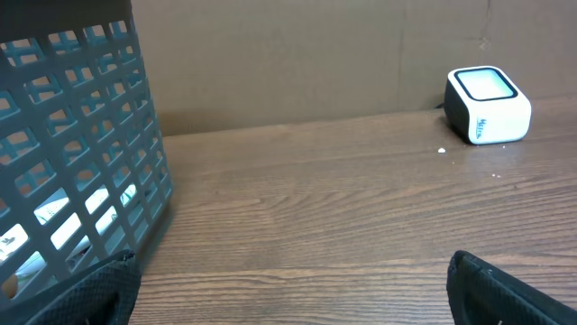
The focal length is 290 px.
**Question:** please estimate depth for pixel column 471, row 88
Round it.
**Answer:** 0.46 meters

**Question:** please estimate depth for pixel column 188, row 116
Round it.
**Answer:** 0.65 meters

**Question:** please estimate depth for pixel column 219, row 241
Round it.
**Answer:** 0.35 meters

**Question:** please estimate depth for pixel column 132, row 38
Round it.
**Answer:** 0.29 meters

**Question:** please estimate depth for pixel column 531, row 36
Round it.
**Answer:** 0.53 meters

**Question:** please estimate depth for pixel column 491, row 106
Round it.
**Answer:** 0.43 meters

